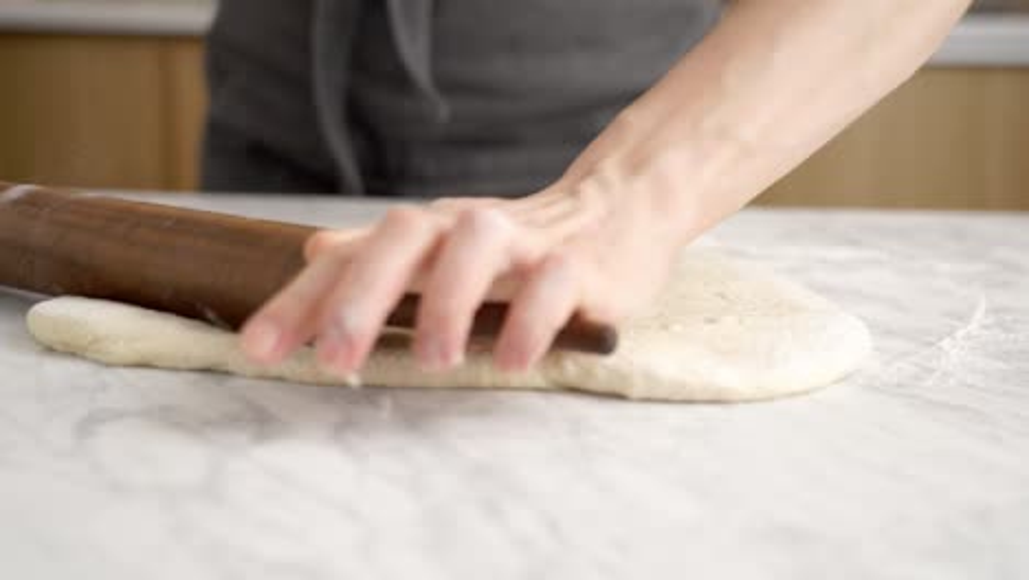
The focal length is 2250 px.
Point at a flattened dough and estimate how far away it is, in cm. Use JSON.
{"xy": [649, 361], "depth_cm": 83.1}
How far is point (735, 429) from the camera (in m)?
0.80
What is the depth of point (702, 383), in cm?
82.7
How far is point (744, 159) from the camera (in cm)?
92.5
